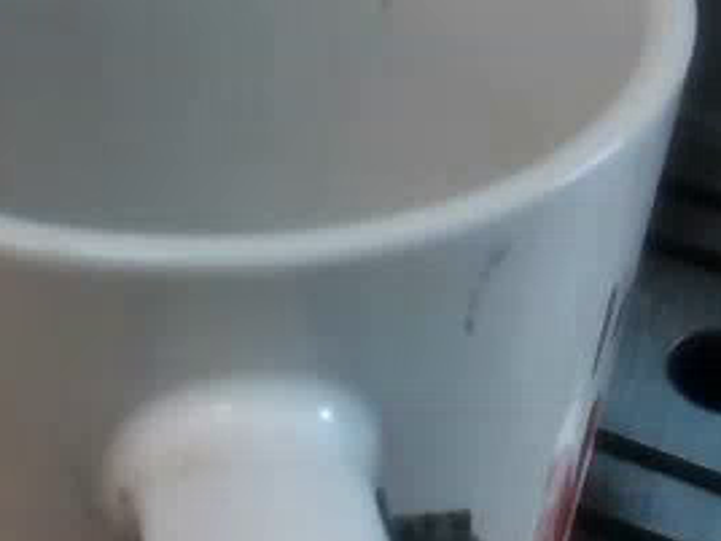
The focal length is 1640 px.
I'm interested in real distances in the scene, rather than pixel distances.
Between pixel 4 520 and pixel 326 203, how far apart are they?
73 millimetres

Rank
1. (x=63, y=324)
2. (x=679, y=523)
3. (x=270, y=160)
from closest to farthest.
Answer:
(x=63, y=324) < (x=270, y=160) < (x=679, y=523)

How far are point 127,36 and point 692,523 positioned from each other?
4.86 inches

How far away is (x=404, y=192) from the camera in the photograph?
0.611 feet

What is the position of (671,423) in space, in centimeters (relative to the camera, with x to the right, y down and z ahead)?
(5.0, 2.5, 26.8)

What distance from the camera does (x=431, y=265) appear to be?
123 mm

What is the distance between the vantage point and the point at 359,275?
0.12 metres

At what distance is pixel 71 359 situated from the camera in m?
0.12

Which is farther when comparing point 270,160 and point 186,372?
point 270,160

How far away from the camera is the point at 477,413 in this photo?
0.14 meters

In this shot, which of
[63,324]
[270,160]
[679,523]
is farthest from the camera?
[679,523]

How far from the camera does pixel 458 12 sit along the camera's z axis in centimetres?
17.4

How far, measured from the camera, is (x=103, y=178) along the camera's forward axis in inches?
7.62

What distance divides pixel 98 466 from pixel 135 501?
0.036 feet

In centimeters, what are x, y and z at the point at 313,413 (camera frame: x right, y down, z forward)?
(-0.3, 1.0, 11.6)

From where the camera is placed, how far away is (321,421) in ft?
0.38

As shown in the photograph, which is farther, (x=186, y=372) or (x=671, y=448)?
(x=671, y=448)

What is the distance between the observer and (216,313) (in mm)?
116

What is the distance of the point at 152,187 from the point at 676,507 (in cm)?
10.7

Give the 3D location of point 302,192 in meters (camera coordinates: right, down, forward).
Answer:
(-0.007, -0.009, 0.193)

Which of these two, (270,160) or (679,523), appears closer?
(270,160)

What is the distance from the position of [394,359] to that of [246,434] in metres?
0.02
